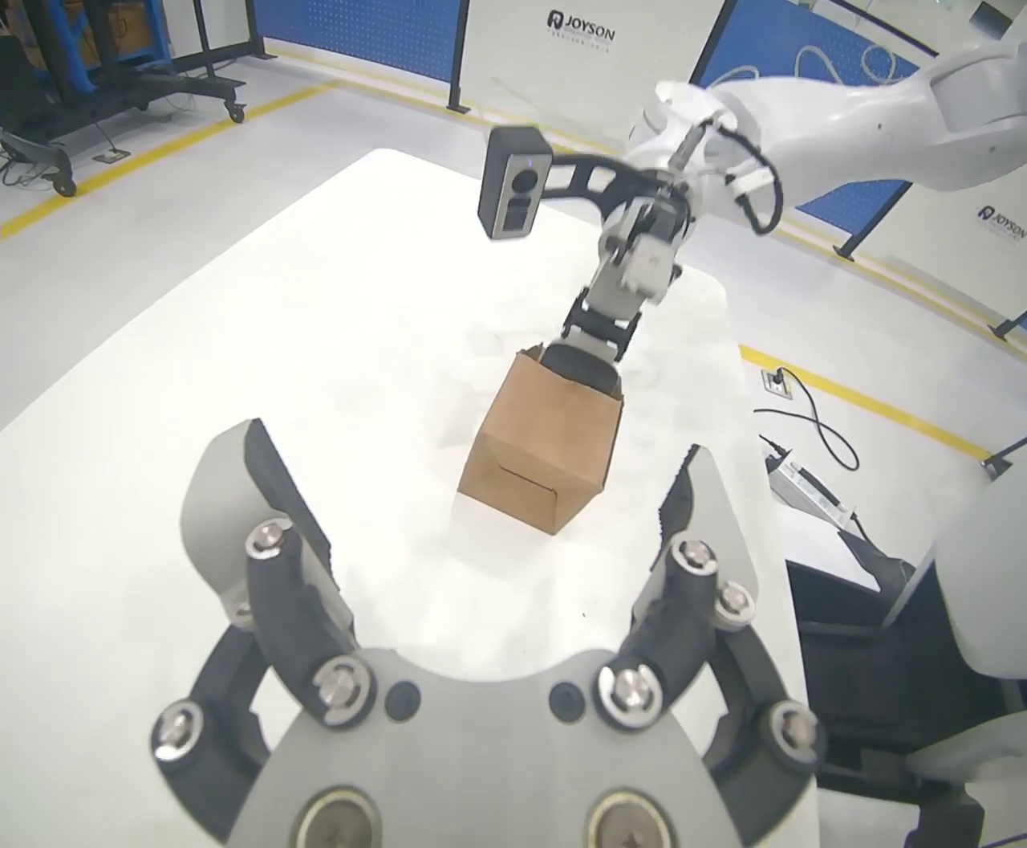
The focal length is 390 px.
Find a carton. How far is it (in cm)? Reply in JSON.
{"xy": [545, 451], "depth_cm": 23.1}
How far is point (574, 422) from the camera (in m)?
0.25
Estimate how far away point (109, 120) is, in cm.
168.6
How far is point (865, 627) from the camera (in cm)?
59.6
